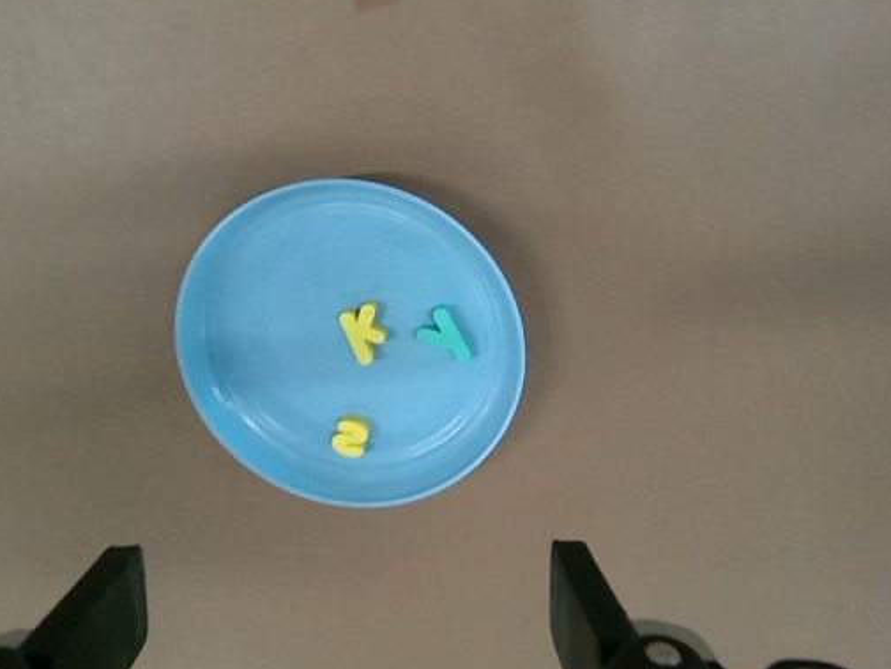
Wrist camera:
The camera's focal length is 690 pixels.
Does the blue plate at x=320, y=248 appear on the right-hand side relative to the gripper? No
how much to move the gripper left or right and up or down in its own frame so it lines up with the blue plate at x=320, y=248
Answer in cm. 3.1 cm to the left, 6.9 cm up
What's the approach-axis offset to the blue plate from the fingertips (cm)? 22.4 cm
